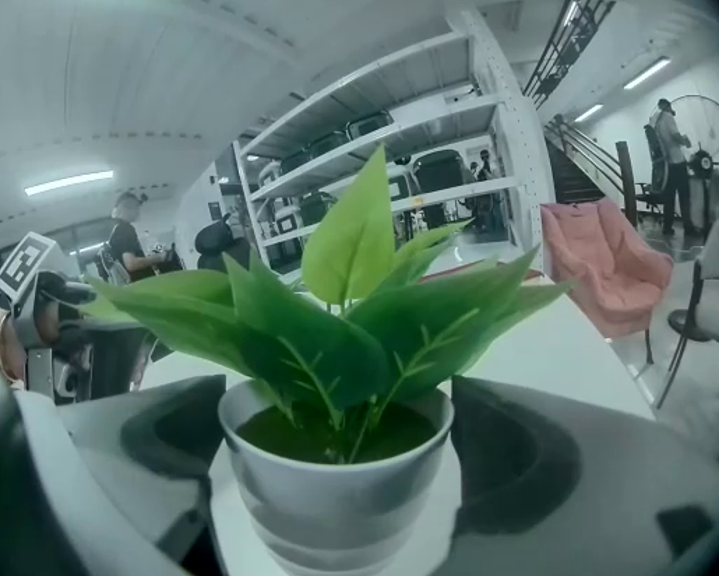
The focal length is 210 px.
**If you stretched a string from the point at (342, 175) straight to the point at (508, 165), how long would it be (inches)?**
51.1

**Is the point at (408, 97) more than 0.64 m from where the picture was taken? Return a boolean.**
true

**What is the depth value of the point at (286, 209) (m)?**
1.642

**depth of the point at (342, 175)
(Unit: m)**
1.714

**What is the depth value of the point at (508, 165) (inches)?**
44.6

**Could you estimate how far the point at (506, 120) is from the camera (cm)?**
95.0

